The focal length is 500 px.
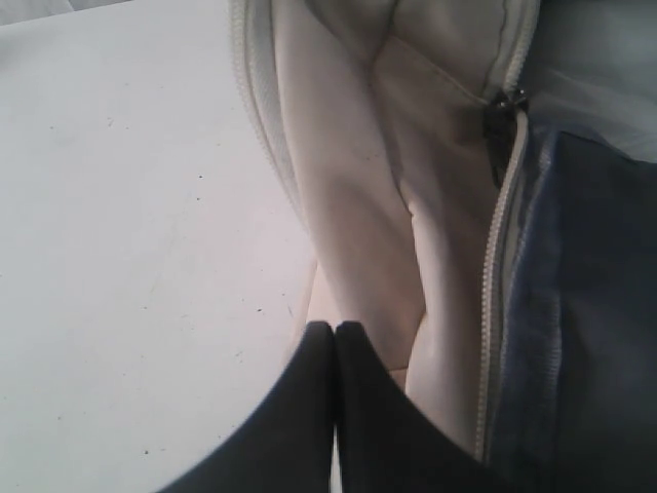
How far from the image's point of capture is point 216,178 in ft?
1.229

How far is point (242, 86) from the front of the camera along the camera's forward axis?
0.145 metres

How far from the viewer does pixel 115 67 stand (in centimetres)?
55.7

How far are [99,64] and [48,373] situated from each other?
0.405 meters

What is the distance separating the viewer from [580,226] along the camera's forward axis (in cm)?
13.4

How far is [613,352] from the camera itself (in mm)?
114

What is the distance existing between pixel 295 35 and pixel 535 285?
9.0 cm

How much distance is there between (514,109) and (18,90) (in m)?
0.577

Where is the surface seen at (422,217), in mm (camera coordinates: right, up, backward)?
(27, 2, -141)

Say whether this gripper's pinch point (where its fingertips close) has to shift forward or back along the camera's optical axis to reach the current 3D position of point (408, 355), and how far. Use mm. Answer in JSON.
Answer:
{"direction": "forward", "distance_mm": 27}

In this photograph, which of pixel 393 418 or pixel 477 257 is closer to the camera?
pixel 393 418

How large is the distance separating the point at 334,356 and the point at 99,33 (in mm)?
670

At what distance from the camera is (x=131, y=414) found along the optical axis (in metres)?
0.248

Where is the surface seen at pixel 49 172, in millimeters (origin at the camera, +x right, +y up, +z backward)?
(-231, 42, -424)

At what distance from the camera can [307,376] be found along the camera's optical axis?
8.9cm

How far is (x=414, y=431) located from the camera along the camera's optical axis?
7.3 cm

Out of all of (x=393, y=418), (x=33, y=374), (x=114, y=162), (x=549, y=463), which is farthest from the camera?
(x=114, y=162)

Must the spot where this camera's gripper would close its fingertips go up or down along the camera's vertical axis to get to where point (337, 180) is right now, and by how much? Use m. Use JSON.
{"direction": "up", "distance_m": 0.044}

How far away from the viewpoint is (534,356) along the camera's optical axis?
0.113 m

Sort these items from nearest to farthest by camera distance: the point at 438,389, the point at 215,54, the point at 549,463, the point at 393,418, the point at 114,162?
the point at 393,418 < the point at 549,463 < the point at 438,389 < the point at 114,162 < the point at 215,54

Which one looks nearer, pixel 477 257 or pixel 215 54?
pixel 477 257

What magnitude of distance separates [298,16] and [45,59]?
1.941 ft

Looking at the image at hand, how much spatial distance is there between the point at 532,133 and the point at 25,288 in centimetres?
31.9

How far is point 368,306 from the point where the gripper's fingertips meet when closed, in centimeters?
2.8

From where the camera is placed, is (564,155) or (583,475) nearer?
(583,475)

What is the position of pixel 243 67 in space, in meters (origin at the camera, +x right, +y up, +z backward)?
(-0.023, 0.043, -0.142)

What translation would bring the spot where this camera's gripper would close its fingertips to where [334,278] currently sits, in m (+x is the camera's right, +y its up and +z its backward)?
(0.000, 0.016, -0.026)
